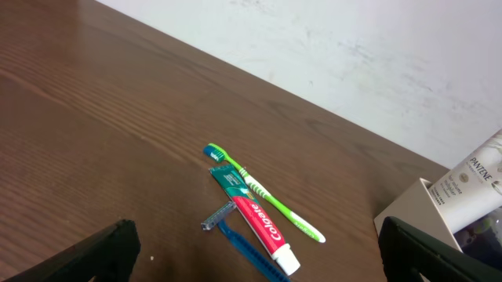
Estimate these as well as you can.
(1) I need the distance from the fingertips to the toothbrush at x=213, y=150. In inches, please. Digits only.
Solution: 9.6
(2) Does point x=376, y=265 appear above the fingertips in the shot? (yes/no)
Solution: no
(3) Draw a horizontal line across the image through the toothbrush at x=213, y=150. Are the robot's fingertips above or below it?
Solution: below
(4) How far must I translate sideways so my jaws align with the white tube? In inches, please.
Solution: 8.5 to the right
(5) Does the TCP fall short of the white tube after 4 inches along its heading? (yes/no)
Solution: yes
